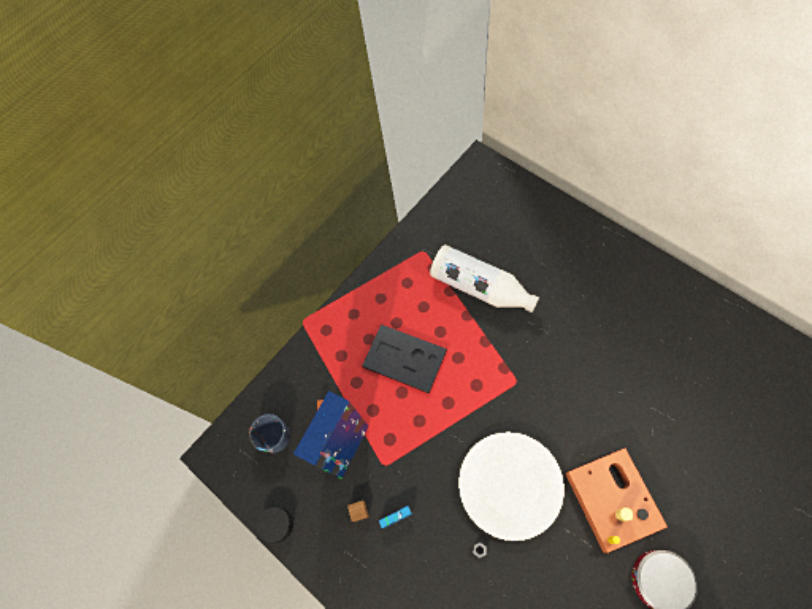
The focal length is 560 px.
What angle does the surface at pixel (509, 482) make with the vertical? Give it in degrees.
90°
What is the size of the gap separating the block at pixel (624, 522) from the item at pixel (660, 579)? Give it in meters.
0.02 meters
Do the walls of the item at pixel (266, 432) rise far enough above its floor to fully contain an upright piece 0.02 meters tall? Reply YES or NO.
YES
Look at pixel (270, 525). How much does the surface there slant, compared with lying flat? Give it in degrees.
0°
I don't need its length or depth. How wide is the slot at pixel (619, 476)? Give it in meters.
0.02 meters
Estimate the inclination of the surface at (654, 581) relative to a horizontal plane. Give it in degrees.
0°
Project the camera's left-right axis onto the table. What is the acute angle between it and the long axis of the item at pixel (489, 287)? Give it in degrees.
29°
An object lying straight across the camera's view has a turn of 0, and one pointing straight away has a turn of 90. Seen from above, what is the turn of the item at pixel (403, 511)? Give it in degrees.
25°
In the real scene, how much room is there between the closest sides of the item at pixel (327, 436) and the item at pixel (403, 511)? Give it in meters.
0.10 meters
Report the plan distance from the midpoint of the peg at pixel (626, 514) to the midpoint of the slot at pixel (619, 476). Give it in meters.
0.06 meters
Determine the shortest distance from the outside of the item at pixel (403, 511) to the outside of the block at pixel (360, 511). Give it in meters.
0.02 meters
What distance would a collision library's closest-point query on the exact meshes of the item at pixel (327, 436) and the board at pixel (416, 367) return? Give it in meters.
0.09 meters
